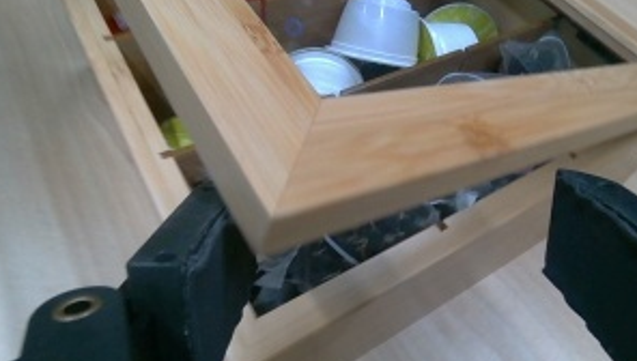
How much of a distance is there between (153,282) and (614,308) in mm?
72

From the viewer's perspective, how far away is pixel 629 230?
0.231 feet

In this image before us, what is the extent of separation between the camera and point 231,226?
84 millimetres

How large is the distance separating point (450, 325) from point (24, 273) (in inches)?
7.54

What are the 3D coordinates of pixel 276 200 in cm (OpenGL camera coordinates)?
(-0.7, -0.3, -7.6)

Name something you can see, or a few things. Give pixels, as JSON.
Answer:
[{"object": "lid", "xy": [412, 140]}]

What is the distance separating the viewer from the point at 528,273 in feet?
0.754

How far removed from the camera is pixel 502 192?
0.165 metres

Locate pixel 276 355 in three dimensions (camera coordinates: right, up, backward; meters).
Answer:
(-0.011, -0.048, -0.131)

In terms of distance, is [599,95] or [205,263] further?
[599,95]

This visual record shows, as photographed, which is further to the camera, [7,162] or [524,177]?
[7,162]

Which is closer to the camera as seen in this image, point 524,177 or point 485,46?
point 524,177

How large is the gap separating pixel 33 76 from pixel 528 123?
0.280 meters

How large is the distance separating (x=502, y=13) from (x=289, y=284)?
0.675ft

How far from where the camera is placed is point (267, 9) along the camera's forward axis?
227mm

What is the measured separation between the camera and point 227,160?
0.271ft

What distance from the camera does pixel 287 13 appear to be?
0.234 m

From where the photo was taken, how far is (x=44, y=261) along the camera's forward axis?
222 mm
